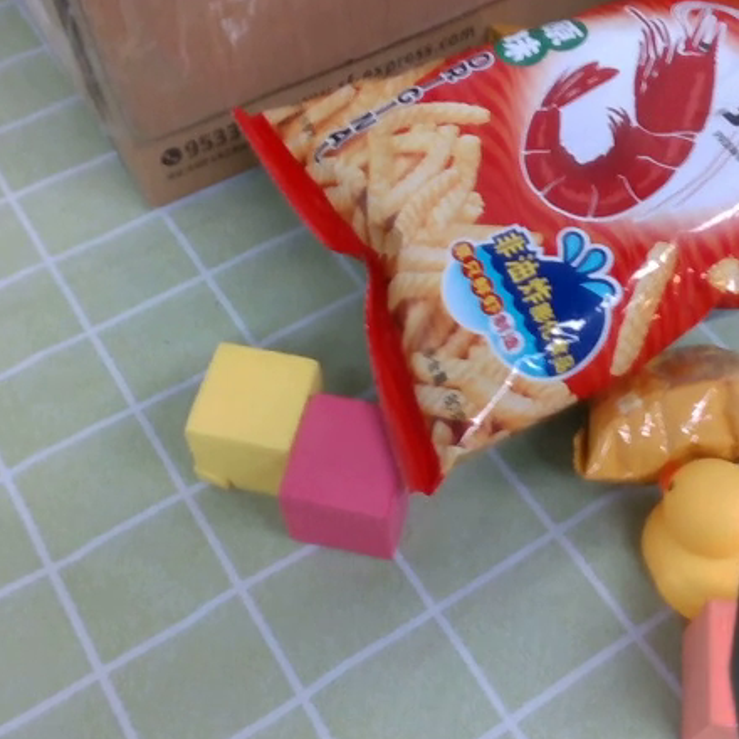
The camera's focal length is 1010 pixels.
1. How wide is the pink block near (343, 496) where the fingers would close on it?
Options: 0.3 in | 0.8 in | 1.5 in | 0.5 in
1.5 in
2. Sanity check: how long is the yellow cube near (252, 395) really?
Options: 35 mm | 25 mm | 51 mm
51 mm
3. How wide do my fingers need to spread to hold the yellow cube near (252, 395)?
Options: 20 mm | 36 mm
36 mm
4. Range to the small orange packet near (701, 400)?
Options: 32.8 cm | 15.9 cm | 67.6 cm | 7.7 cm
32.8 cm
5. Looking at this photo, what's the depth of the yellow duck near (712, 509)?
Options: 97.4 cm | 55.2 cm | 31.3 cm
31.3 cm
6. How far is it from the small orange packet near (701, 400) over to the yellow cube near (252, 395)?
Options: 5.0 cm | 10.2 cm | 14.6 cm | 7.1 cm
14.6 cm
